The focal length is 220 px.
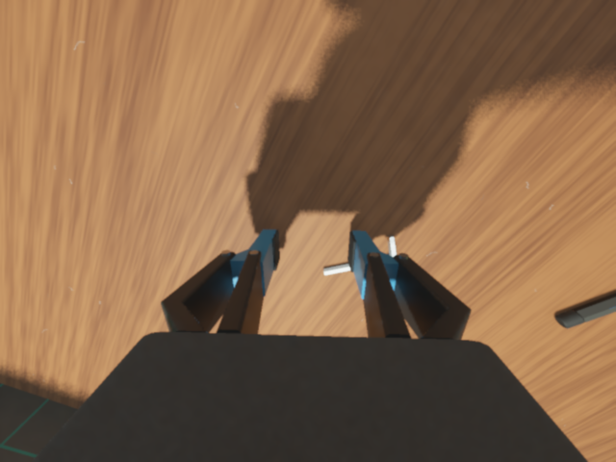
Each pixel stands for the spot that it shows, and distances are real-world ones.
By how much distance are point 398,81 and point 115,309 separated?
0.29 m

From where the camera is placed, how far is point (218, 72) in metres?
0.13

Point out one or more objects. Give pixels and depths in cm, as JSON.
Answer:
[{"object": "hex key", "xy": [346, 268], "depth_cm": 17.0}]

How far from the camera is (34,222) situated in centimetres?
17.2

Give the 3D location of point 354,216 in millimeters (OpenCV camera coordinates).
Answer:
(33, -11, 159)

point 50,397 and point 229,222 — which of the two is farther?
point 50,397

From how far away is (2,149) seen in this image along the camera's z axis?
15.1 cm

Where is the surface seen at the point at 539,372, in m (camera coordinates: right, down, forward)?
(0.221, 0.134, 0.211)

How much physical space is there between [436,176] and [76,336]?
1.157 ft

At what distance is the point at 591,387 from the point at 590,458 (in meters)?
0.14

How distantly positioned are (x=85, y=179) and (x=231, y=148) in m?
0.11

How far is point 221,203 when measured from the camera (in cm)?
16.0

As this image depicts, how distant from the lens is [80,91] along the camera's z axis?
0.14m

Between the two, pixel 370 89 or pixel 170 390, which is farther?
pixel 370 89

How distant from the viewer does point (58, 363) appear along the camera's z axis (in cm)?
23.8

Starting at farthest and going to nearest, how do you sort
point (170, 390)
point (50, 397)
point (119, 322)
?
point (50, 397), point (119, 322), point (170, 390)

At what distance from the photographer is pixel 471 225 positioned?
0.16 m

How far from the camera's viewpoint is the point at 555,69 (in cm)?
12.1
